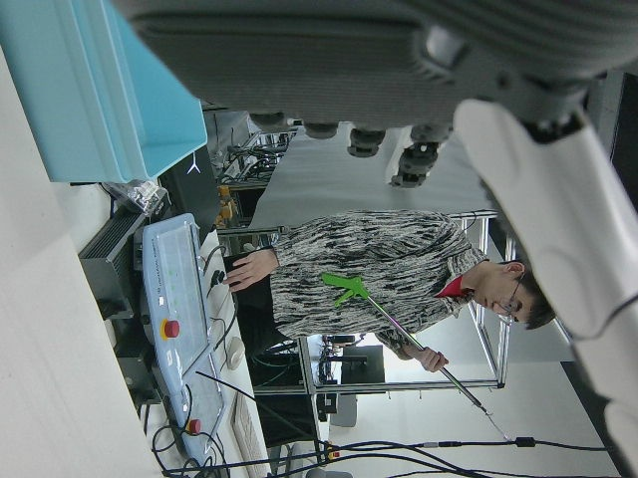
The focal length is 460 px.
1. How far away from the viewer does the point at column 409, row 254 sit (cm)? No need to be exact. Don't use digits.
one hundred fifty-eight centimetres
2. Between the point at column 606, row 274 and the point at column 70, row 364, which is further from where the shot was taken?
the point at column 70, row 364
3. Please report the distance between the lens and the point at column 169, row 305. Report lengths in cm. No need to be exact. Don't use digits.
eighty-one centimetres
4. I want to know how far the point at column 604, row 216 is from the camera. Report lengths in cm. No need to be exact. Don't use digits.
eight centimetres
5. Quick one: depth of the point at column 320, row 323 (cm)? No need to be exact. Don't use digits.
one hundred fifty-nine centimetres
